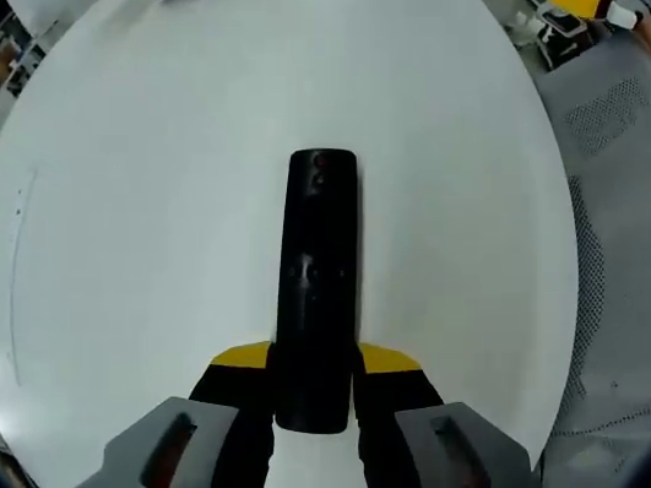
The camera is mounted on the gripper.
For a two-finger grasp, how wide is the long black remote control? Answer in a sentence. The long black remote control is approximately 3.6 cm in width.
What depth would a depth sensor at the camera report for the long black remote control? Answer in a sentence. Measured from the camera, the long black remote control is 10.6 cm away.
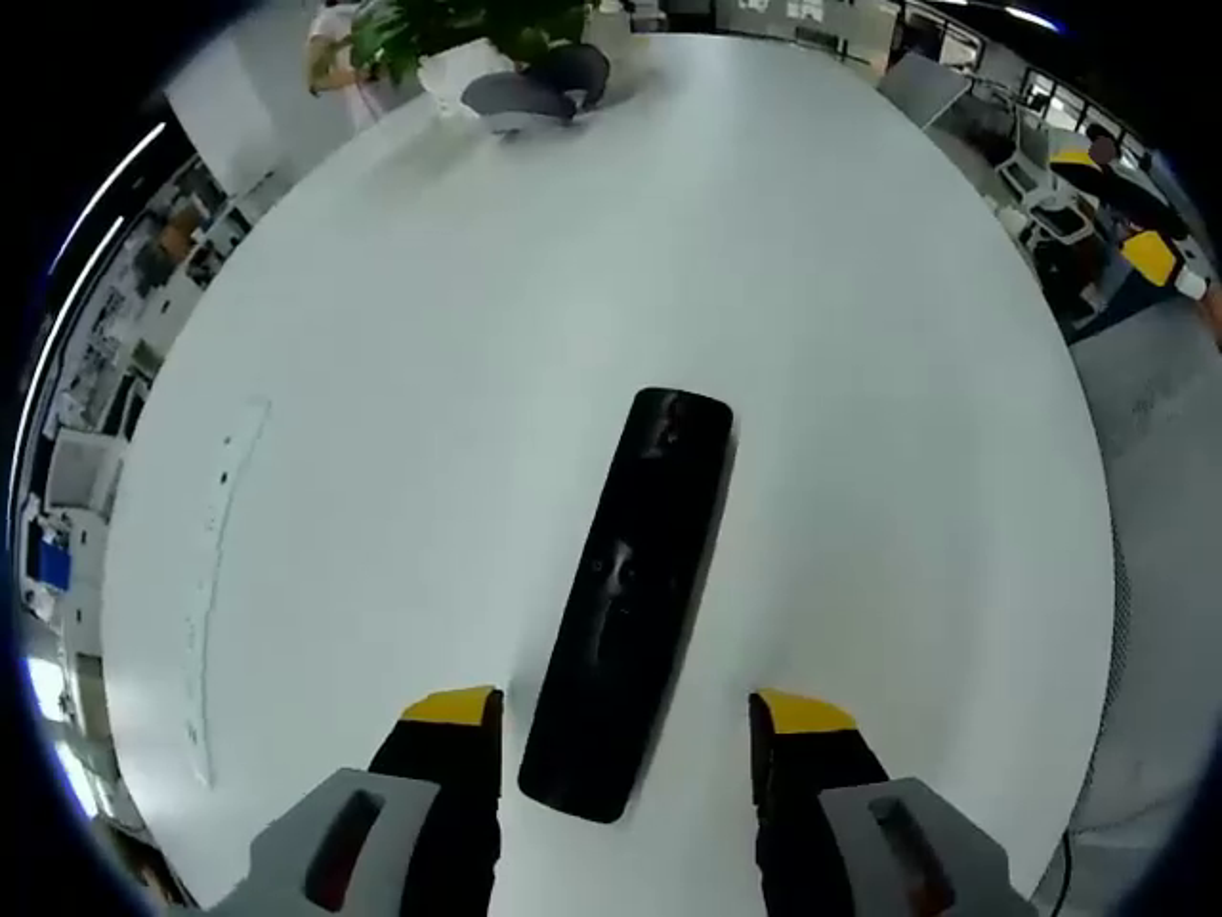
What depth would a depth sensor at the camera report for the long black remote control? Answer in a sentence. Measured from the camera, the long black remote control is 12.2 cm away.
